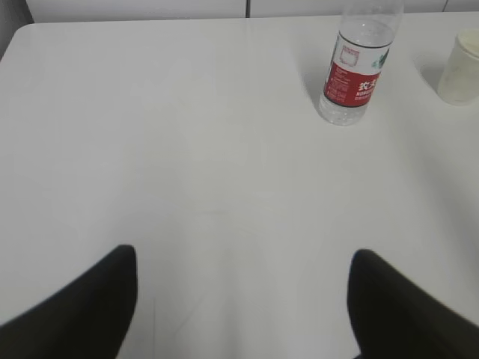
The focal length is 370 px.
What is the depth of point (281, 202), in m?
0.41
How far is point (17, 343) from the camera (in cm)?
6.8
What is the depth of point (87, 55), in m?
0.58
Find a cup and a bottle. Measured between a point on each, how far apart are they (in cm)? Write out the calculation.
Cup: at (459, 68), depth ≈ 49.3 cm
Bottle: at (356, 71), depth ≈ 42.2 cm
Offset across the image ≈ 16.0 cm
Depth offset = 49.3 − 42.2 = 7.1 cm
Distance = √(offset across the image² + depth offset²) = √(16.0² + 7.1²) = 17.5 cm
